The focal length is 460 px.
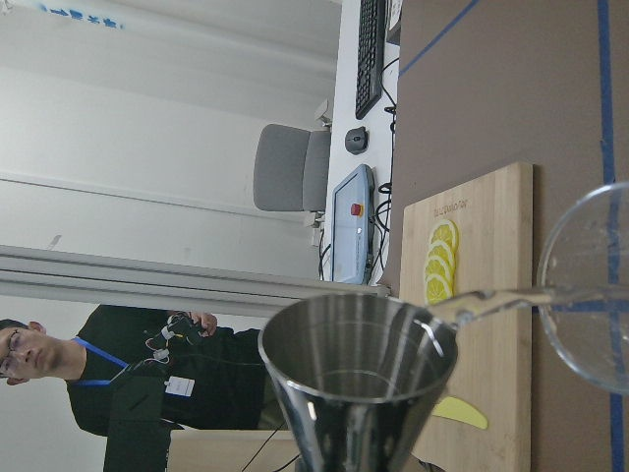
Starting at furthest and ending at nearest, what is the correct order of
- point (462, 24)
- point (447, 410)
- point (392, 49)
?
point (392, 49), point (462, 24), point (447, 410)

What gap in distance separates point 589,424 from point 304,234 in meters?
2.408

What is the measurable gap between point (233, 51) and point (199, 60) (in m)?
0.307

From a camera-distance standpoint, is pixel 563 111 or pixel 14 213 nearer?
pixel 563 111

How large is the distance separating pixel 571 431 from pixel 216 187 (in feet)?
7.937

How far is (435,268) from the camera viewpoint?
1.787 feet

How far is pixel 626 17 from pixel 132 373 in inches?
46.87

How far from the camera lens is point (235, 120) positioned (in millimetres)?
2693

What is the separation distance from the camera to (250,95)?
2.731 metres

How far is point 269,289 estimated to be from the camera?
649mm

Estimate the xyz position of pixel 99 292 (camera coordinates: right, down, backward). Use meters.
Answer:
(-0.279, 0.070, -0.591)

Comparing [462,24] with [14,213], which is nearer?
[462,24]

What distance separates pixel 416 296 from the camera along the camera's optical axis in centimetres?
60.4

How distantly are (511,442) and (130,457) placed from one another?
1019 millimetres

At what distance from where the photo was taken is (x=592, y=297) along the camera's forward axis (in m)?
0.162

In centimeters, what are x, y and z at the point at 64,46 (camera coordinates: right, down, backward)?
(-135.0, -103.4, -245.1)

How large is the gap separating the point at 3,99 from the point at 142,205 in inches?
34.29

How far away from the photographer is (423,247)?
602 mm

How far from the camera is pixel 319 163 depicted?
2.258m

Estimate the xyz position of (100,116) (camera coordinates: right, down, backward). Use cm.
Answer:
(-116.2, -66.2, -247.6)

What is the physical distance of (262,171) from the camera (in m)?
2.262

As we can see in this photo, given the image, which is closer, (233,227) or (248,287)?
(248,287)

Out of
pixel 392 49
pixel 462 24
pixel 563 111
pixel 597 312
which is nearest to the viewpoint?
pixel 597 312
